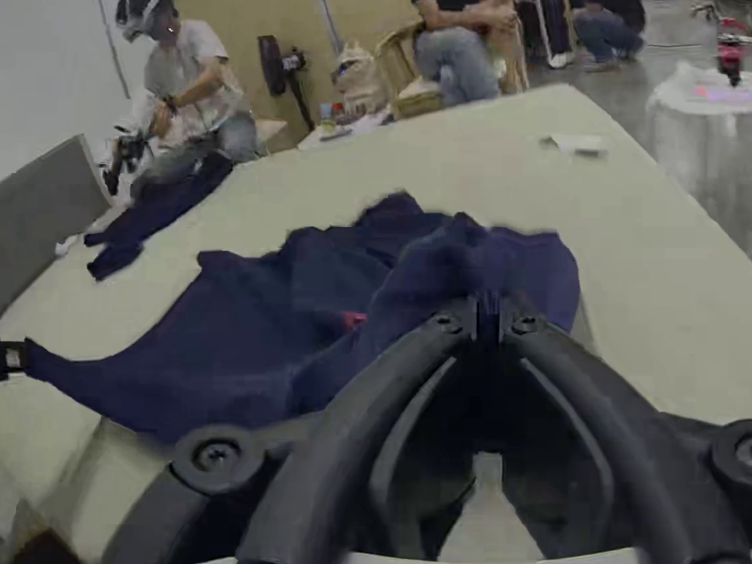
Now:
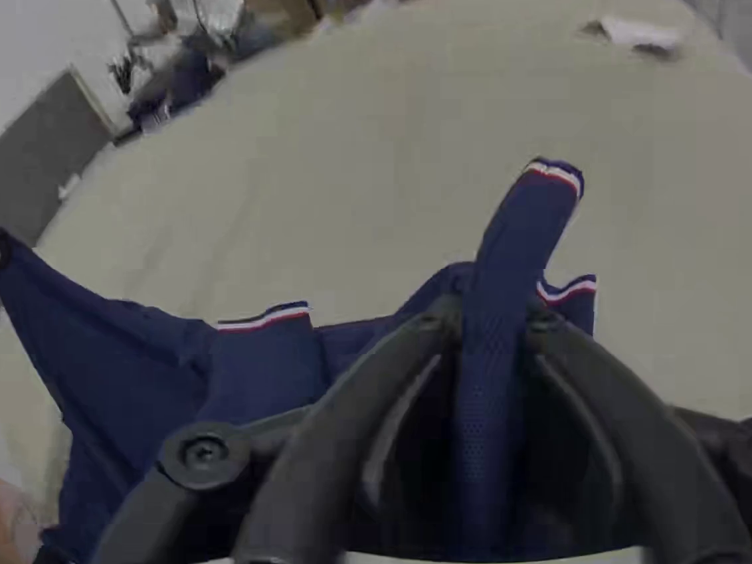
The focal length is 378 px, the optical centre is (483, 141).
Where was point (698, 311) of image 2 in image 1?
[611, 291]
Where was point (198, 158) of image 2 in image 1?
[231, 233]
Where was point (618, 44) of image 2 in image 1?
[564, 152]
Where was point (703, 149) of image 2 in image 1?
[616, 210]
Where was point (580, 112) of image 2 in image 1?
[537, 196]
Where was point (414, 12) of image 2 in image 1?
[400, 130]
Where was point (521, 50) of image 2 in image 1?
[496, 160]
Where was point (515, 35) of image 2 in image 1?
[492, 149]
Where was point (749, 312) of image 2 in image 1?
[643, 289]
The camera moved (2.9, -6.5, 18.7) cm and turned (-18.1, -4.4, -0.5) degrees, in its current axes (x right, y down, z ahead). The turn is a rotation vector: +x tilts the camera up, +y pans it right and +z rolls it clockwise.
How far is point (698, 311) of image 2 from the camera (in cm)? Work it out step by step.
In image 1: (611, 291)
Lens distortion: too large to triangulate
Depth ≈ 19.2 cm
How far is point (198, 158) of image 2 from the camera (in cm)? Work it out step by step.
In image 1: (231, 233)
Lens distortion: too large to triangulate
Depth ≈ 56.1 cm
